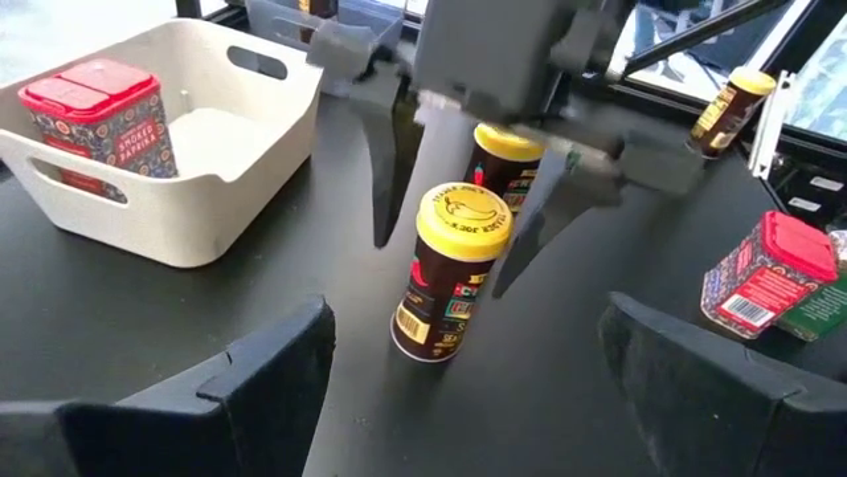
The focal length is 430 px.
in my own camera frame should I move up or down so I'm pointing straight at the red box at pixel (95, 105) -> up
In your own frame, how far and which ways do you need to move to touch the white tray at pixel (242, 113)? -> left 18.7 centimetres, up 3.3 centimetres and forward 32.6 centimetres
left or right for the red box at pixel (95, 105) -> left
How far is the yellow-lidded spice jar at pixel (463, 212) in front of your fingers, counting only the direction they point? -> about 10.1 centimetres
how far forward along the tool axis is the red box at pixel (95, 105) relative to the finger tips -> about 16.5 centimetres
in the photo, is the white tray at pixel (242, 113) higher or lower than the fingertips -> higher
